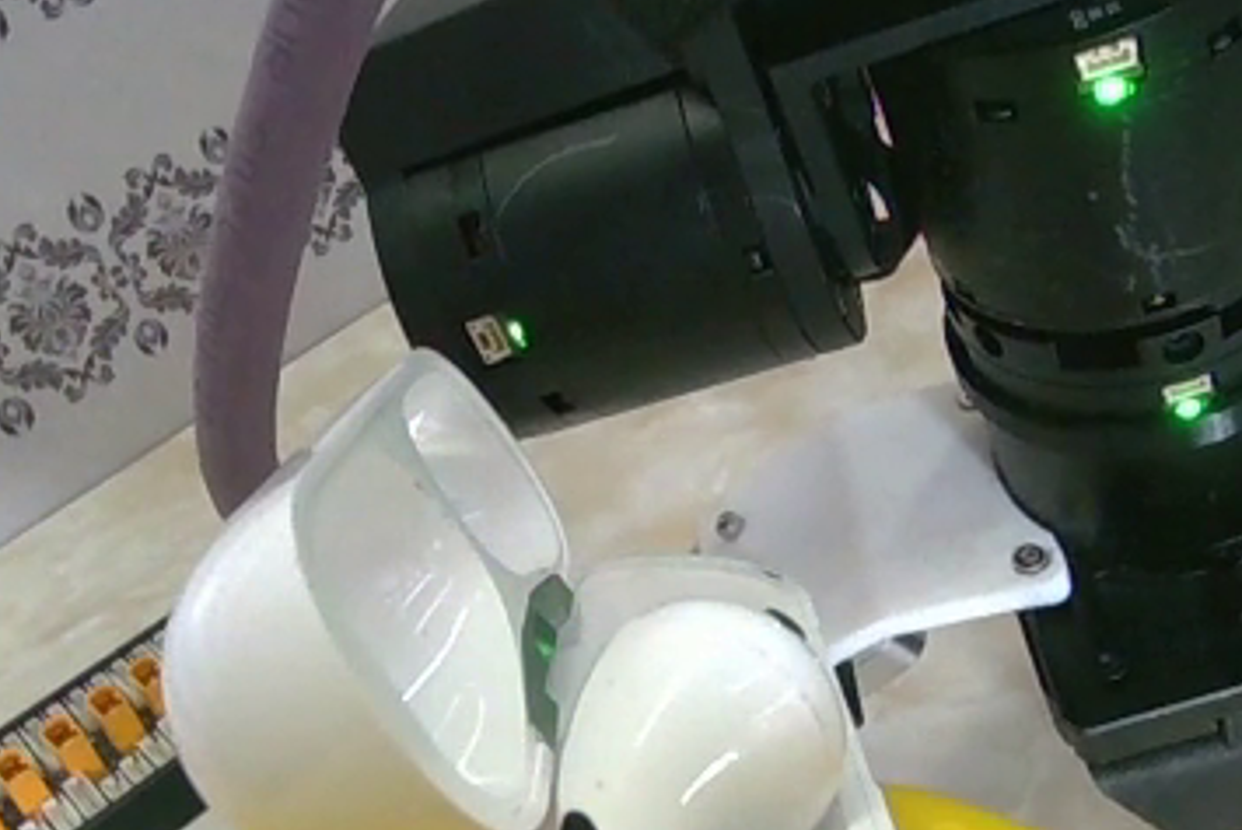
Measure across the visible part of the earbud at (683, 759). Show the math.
Physical span ≈ 1.5 cm
Opposite edges: (561, 759), (844, 759)
Apparent span = 844 − 561 = 283 px
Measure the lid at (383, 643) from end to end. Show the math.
Physical span ≈ 2.2 cm
Opposite edges: (254, 500), (543, 819)
Apparent span = √((543 − 254)² + (819 − 500)²) = 430 px
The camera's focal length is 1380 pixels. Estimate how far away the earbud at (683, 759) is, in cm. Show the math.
Depth = focal length × physical span ÷ apparent span = 1380 × 1.5 ÷ 283 = 7.3 cm
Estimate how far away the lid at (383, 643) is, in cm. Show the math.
Depth = focal length × physical span ÷ apparent span = 1380 × 2.2 ÷ 430 = 7.1 cm
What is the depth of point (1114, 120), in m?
0.168
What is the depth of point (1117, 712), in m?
0.213
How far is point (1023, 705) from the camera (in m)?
0.330
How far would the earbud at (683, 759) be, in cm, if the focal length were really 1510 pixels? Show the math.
Depth = focal length × physical span ÷ apparent span = 1510 × 1.5 ÷ 283 = 8.0 cm
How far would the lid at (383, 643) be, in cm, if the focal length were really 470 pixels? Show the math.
Depth = focal length × physical span ÷ apparent span = 470 × 2.2 ÷ 430 = 2.4 cm
